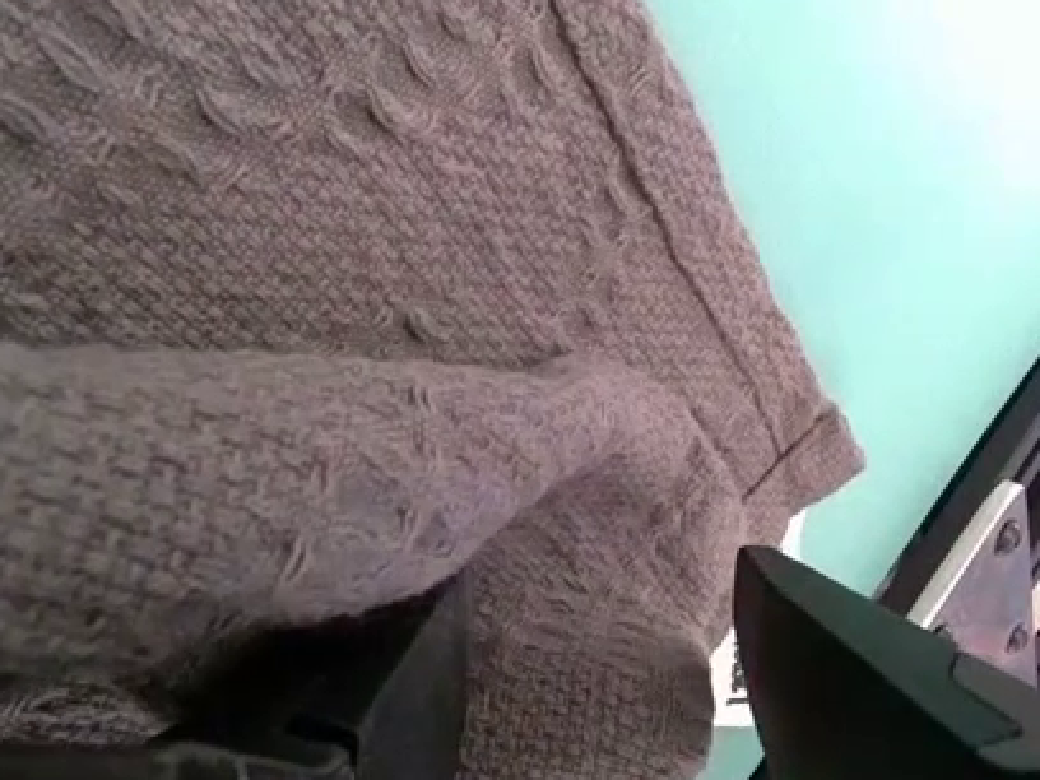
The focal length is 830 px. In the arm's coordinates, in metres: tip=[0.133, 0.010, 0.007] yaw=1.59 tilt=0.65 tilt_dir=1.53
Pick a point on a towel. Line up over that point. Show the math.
Towel: pixel (579, 475)
Spot straight below the gripper: (601, 579)
Gap right in the image ~ -0.005 m
Gap up in the image ~ 0.017 m
Image right, in the arm's axes = (cos(yaw), sin(yaw)) = (cos(1.59), sin(1.59)) = (-0.019, 1.000)
Image up, in the arm's axes = (-sin(yaw), cos(yaw)) = (-1.000, -0.019)
Move = gap right * image right + gap up * image up = -0.005 * (-0.019, 1.000) + 0.017 * (-1.000, -0.019) = (-0.017, -0.005) m
Target = tip + move = (0.133, 0.010) + (-0.017, -0.005) = (0.116, 0.005) m
Length of the move = sqrt((-0.017)**2 + (-0.005)**2) = 0.018 m
Lined up before the move (within 0.02 m)? 0.018 < 0.02, so yes
